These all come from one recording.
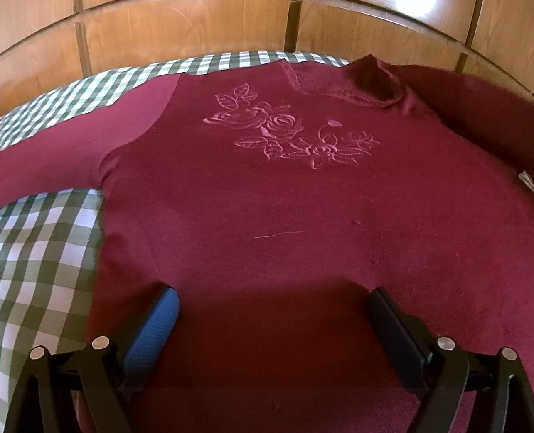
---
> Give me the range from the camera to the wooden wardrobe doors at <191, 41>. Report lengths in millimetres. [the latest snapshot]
356
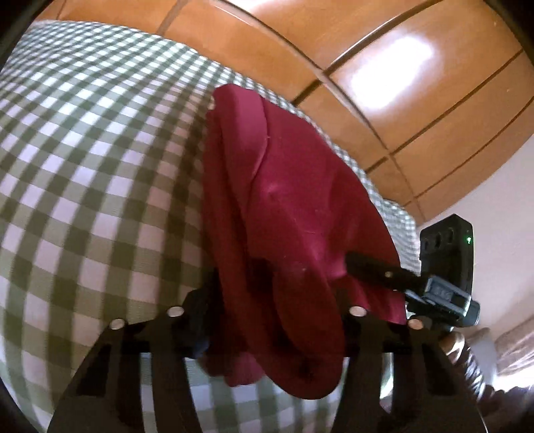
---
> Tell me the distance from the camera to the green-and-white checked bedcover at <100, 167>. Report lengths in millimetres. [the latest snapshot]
98
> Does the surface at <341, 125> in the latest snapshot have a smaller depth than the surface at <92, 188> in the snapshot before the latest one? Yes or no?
No
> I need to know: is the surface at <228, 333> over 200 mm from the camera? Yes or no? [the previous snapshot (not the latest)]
No
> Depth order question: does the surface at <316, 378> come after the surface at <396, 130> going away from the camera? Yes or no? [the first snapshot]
No
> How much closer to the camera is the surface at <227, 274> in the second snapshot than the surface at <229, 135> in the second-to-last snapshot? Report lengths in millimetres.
74
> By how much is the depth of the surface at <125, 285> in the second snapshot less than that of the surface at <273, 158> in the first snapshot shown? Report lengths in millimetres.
81
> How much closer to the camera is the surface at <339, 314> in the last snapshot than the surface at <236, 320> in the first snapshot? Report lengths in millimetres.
20
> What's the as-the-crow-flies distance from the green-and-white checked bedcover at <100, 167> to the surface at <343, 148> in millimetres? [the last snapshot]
643
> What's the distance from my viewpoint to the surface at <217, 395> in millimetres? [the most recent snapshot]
79
